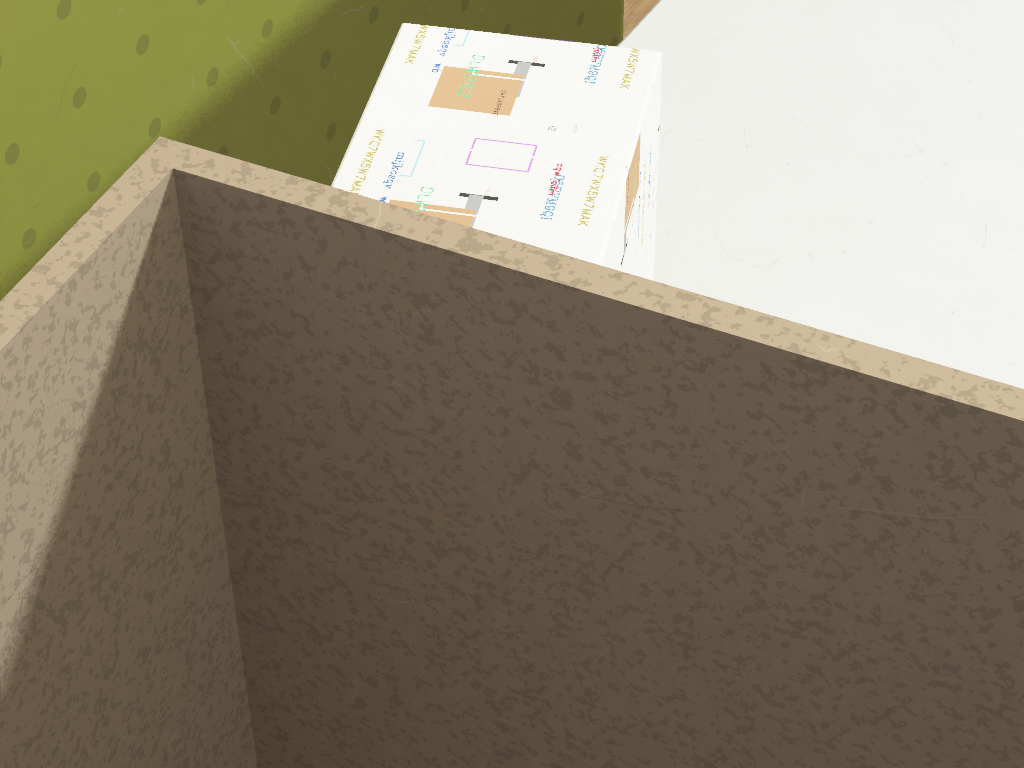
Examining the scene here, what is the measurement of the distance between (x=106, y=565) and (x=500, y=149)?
4.94 inches

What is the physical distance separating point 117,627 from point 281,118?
773mm

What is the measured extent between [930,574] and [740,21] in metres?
0.479

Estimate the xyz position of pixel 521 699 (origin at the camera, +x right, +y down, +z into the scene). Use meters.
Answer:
(0.002, 0.071, 0.517)

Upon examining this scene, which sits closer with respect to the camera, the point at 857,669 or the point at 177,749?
the point at 857,669

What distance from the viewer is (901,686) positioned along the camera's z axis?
458 mm

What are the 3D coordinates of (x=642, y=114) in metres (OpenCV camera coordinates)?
(0.030, -0.061, 0.518)

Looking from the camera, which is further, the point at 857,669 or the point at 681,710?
the point at 681,710

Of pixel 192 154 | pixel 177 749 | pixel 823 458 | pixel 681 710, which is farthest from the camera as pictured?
pixel 177 749

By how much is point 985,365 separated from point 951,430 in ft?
1.100

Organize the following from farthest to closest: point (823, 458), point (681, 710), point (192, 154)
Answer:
1. point (681, 710)
2. point (192, 154)
3. point (823, 458)

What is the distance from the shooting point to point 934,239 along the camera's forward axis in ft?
2.565

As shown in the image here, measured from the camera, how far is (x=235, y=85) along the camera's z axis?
1185 mm

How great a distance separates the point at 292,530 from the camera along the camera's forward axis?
515 millimetres

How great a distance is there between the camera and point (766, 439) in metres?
0.430

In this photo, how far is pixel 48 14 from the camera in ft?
3.362

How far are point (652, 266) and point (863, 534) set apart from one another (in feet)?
0.516

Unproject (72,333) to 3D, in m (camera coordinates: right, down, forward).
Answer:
(-0.084, -0.010, 0.438)

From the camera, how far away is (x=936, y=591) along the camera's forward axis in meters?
0.436

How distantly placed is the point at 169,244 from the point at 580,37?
44.01 inches

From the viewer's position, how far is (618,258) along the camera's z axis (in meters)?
0.507

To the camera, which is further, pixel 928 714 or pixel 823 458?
pixel 928 714

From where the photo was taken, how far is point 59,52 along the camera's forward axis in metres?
1.041
